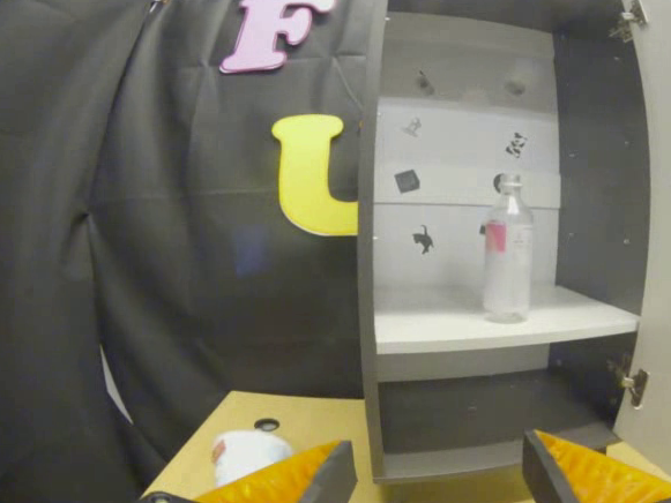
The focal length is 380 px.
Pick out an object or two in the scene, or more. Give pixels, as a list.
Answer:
- cabinet (381, 182)

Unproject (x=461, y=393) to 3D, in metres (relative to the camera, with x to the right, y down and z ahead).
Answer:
(0.214, 0.295, 0.592)

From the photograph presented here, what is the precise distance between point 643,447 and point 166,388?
1069 mm

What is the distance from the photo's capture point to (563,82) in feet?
1.841

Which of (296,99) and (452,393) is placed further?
(296,99)

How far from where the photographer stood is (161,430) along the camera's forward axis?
0.911 m

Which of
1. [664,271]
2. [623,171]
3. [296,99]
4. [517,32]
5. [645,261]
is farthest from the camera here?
[296,99]

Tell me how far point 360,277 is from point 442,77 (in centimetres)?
51.5

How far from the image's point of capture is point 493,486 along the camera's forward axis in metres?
0.464

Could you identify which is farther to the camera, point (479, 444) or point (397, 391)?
point (397, 391)

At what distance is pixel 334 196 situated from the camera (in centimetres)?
83.8

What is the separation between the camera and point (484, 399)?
55.8cm

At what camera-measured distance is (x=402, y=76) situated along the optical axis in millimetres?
627

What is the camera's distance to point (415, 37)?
614mm

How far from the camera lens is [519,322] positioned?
0.419 m

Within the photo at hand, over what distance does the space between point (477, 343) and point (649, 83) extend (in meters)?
0.456

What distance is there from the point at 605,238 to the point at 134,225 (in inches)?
40.82

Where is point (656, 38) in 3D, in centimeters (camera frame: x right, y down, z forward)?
(37.9, -33.0, 26.0)
